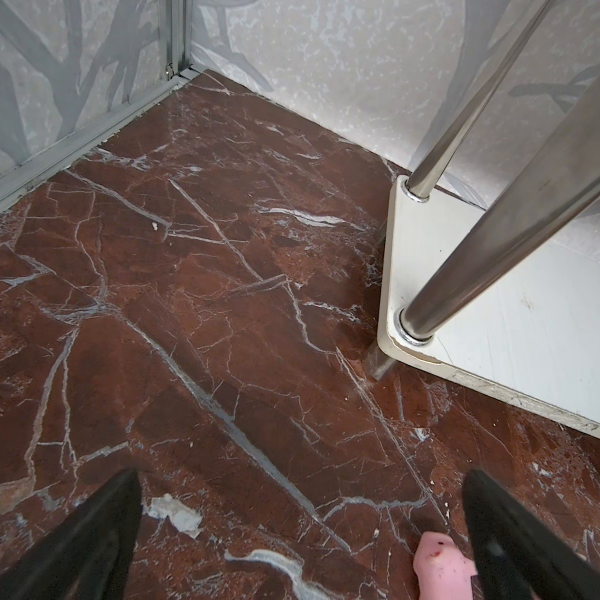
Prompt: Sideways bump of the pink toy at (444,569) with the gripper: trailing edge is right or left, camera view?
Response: left

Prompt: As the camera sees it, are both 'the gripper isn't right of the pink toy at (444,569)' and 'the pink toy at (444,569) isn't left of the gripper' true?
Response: yes

